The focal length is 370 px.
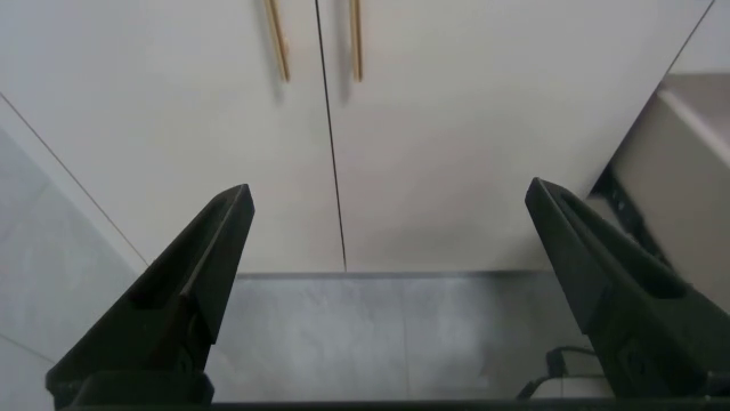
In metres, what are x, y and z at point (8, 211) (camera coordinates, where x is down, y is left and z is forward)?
(0.003, 0.525, 0.535)

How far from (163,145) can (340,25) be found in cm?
31.8

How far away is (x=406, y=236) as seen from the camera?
721 mm

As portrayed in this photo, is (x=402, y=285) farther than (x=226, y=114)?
Yes

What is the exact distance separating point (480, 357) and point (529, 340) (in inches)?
4.83

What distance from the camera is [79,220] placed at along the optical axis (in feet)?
2.18

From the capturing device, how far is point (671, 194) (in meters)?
0.49

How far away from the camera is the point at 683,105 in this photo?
478 millimetres

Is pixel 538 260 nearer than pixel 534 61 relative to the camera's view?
No

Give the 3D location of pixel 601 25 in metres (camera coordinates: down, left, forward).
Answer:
(-0.203, -0.261, 0.404)

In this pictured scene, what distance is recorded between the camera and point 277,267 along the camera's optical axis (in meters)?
0.80

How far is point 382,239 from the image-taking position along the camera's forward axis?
2.384ft

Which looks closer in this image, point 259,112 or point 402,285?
point 259,112

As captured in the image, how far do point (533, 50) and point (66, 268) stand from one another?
0.80 meters

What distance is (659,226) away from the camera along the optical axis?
1.682ft

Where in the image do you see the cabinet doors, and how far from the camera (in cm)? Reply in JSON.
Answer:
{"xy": [457, 114], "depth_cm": 49.7}

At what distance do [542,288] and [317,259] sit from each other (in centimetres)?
56.3

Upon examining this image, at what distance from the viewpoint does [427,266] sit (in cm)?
80.8
